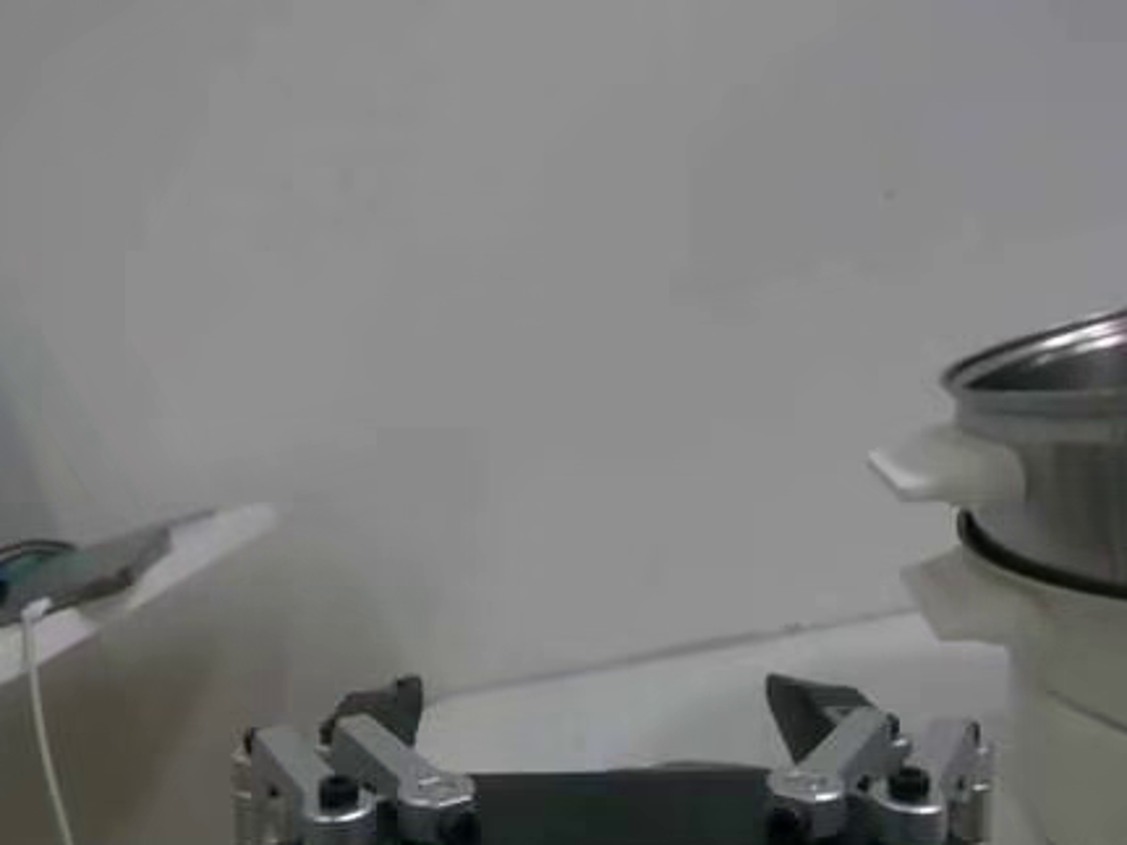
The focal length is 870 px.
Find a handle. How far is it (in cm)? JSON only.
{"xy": [947, 466], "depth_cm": 33.8}
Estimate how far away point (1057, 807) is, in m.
0.360
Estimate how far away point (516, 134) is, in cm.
67.6
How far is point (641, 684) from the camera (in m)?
0.690
